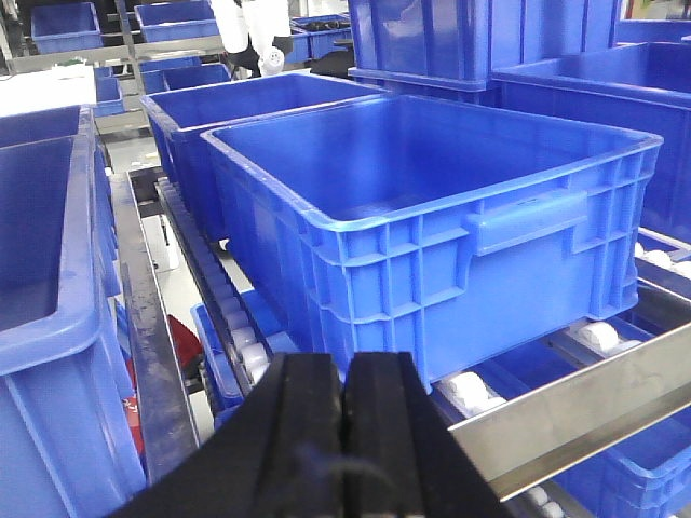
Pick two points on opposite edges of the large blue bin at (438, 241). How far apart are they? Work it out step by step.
Physical size ≈ 42.8 cm
Endpoints: (225, 214), (634, 266)
Size in pixels = √((634 - 225)² + (266 - 214)²) = 412 px
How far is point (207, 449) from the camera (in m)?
0.083
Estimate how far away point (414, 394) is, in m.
0.099
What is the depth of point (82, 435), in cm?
26.6
